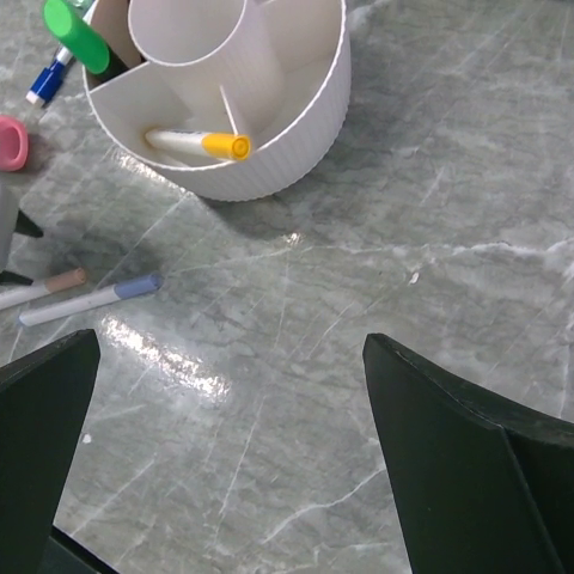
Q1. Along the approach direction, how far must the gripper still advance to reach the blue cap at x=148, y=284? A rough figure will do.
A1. 14 centimetres.

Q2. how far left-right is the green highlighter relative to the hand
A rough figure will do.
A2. Left: 8 centimetres.

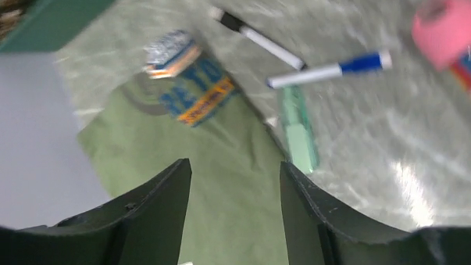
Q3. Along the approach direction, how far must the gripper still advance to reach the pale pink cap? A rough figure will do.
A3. 10 centimetres.

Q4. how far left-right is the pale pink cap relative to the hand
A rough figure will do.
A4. Right: 14 centimetres.

